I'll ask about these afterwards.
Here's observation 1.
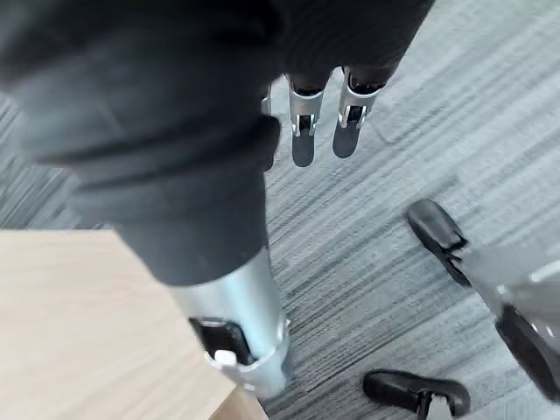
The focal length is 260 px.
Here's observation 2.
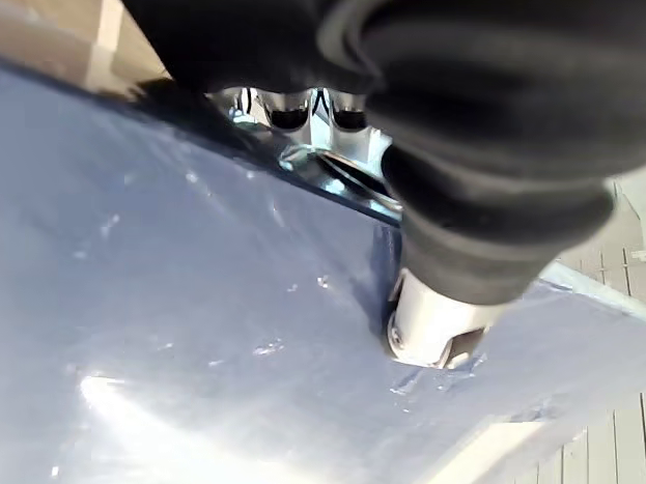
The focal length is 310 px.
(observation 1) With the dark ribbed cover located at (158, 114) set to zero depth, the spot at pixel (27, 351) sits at 292 millimeters.
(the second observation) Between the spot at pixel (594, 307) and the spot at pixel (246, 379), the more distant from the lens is the spot at pixel (594, 307).
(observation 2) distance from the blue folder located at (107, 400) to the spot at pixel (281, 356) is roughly 50 millimeters
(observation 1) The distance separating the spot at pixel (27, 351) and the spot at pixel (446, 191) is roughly 721 millimeters.
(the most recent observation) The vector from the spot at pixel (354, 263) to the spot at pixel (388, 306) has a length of 21 millimeters.
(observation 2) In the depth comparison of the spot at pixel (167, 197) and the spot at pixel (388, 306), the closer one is the spot at pixel (167, 197).
